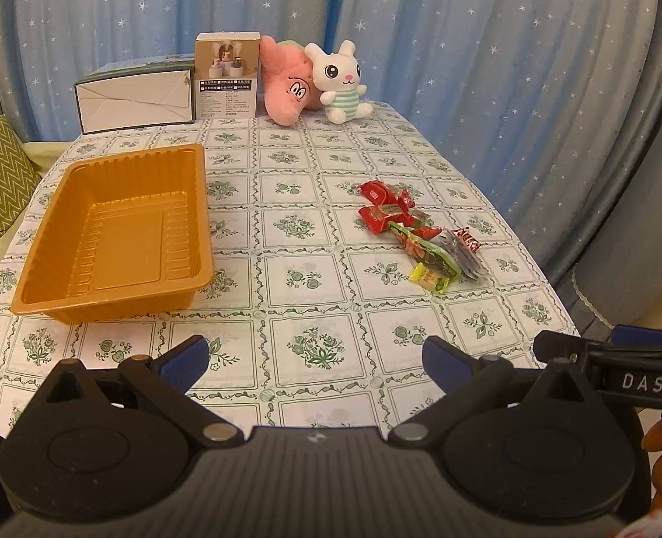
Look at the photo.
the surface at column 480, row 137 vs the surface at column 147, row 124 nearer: surface at column 147, row 124
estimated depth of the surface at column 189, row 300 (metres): 0.300
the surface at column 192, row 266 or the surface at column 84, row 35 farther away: surface at column 84, row 35
